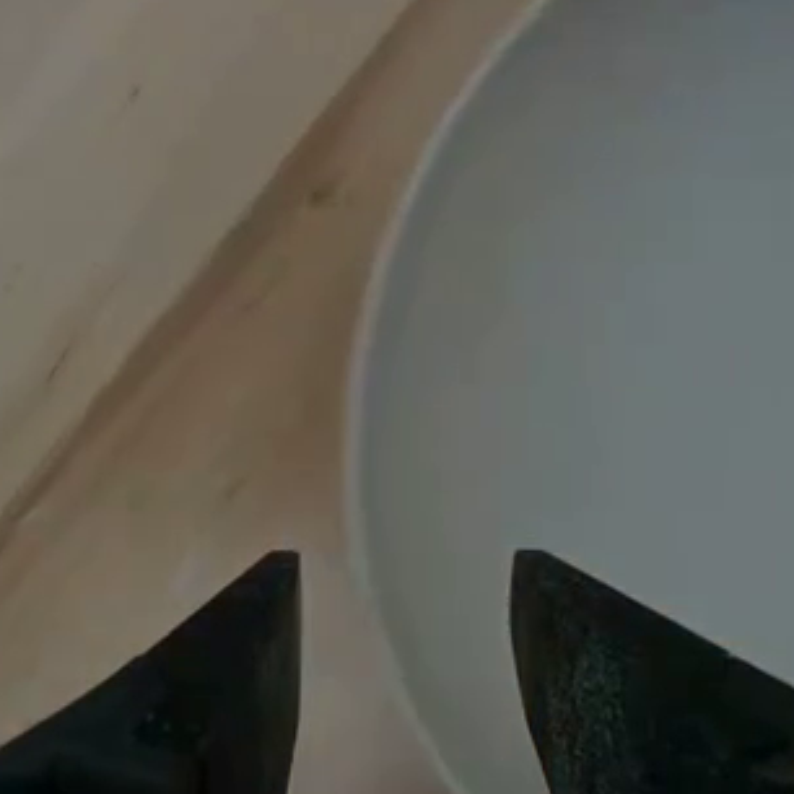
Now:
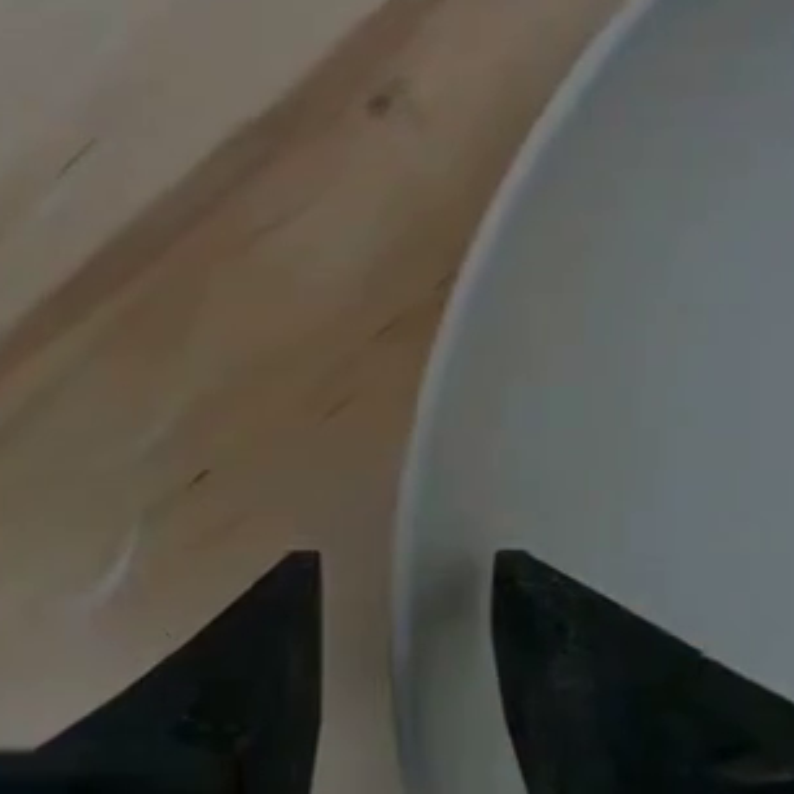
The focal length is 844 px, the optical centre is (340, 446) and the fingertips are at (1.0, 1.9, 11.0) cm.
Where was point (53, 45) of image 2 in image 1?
[88, 202]
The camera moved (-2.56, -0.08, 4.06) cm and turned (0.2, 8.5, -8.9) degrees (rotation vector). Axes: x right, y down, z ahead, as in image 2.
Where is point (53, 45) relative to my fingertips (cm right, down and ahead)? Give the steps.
Match in image 1: (88, 202)
Lens distortion: small
Corrected for the turn = (88, 202) rotated by (-0.2, -8.5, 8.9) degrees = (-11, 144)
Parallax in y = 144 - 45 = 99 px
Pixels from centre = 144 - 446 = -302 px
Depth = (focal length * move down - pixels from centre * move ahead) / parallax = (844 * (-0.08) - (-302) * 4.06) / 99 = (-67.52 - (-1226.12)) / 99 = 1158.6 / 99 = 11.7 cm
Right of the camera = (x - centre x) * depth / focal length = (53 - 340) * 11.7 / 844 = -4.0 cm
Down from the camera = (y - centre y) * depth / focal length = (45 - 446) * 11.7 / 844 = -5.6 cm
Offset = (right, down, depth) - fingertips = (-4.0, -5.6, 11.7) - (1.0, 1.9, 11.0) = (-5.0, -7.5, 0.7) cm
Between the fingers? no
